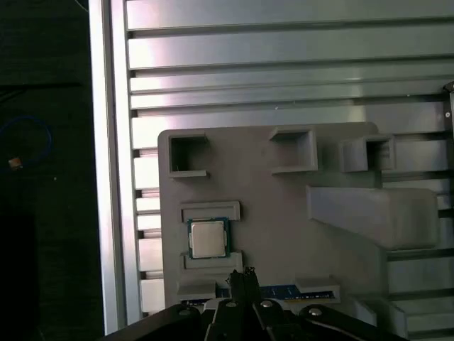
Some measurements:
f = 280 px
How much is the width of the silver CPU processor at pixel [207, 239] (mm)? I'd say 34mm.
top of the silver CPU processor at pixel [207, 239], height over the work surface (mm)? Its top is 15mm up.
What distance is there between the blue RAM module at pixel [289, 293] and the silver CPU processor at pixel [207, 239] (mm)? Straight line: 89mm.
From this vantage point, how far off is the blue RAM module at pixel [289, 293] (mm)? Around 253mm.
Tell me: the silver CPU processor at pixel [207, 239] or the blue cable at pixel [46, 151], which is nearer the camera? the silver CPU processor
